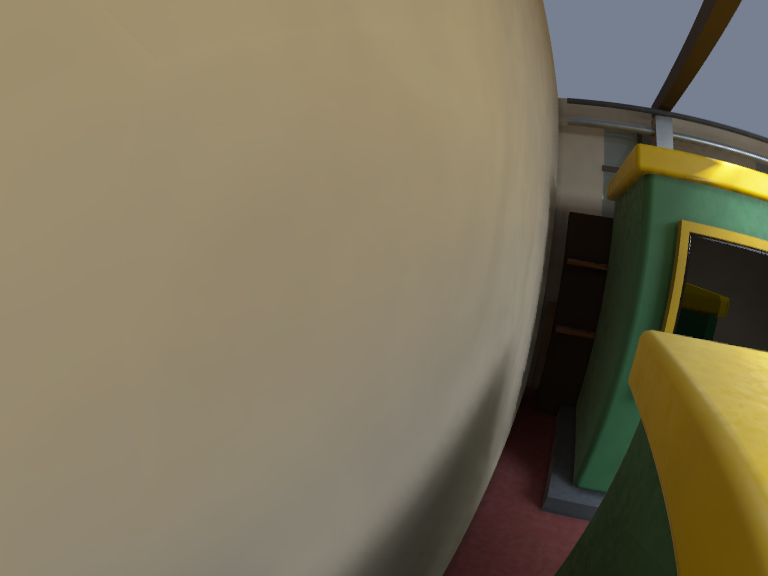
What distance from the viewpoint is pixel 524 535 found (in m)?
1.456

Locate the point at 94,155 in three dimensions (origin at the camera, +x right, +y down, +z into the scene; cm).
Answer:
(-8.1, -3.7, 6.4)

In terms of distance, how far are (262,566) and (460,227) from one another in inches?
13.54

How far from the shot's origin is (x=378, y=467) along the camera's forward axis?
267 mm

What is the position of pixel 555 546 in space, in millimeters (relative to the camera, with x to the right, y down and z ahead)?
(971, 1463, 1335)

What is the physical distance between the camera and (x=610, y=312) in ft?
6.583

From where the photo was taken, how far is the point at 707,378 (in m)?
0.348

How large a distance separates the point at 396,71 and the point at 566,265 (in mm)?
2916

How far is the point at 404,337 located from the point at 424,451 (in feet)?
0.664

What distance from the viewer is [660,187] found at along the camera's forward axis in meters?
1.260

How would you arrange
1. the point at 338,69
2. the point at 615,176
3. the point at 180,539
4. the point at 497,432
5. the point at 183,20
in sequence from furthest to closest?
the point at 615,176 → the point at 497,432 → the point at 338,69 → the point at 180,539 → the point at 183,20

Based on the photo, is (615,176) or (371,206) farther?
(615,176)

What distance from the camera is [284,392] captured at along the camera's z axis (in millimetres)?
153

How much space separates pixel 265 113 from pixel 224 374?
4.12 inches

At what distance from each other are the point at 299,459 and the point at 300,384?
0.049 m

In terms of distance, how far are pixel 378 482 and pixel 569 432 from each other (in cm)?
273.8

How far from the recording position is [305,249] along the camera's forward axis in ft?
0.498

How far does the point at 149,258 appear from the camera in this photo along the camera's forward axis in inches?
3.45

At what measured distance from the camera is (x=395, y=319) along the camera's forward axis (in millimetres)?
245

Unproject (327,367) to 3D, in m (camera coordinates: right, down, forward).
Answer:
(-0.031, 0.044, 0.181)

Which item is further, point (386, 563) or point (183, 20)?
point (386, 563)

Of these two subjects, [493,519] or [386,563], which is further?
[493,519]

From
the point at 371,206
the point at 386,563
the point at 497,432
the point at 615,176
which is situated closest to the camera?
the point at 371,206
